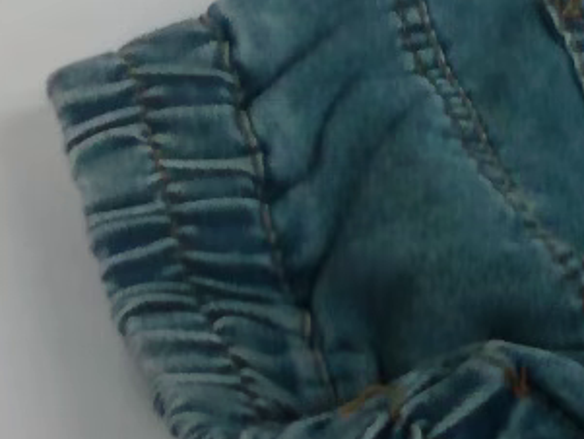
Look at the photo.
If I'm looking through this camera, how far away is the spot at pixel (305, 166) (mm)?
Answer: roughly 280 mm
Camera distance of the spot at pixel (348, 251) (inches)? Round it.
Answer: roughly 11 in
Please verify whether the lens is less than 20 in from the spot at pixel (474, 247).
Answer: yes
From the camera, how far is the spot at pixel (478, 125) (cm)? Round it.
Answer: roughly 28 cm
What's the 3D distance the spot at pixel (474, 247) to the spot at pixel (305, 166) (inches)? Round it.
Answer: roughly 2 in
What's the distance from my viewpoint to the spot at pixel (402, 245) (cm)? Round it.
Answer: roughly 26 cm
